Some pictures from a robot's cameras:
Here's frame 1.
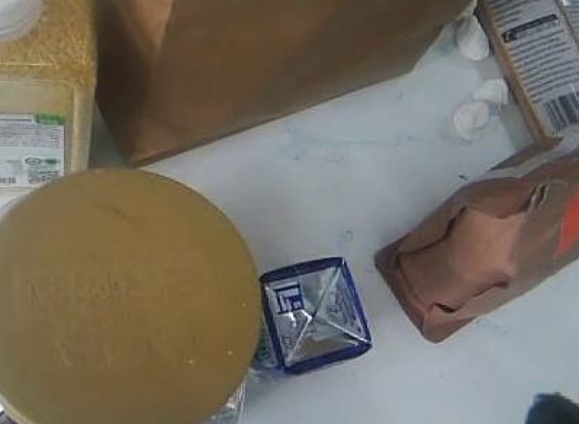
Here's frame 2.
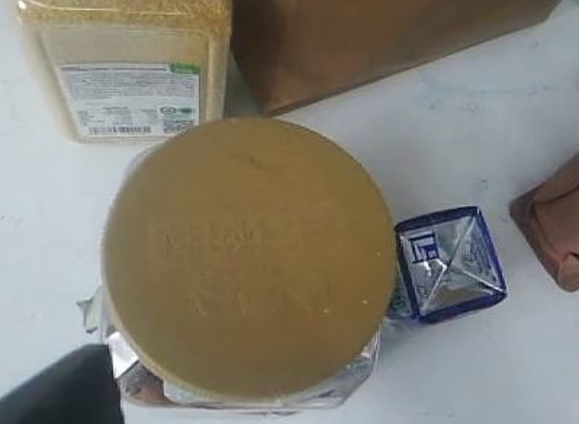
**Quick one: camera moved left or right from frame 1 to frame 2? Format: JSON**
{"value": "left"}

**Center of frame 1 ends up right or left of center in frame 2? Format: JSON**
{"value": "right"}

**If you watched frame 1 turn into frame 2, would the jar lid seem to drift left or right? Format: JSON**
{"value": "right"}

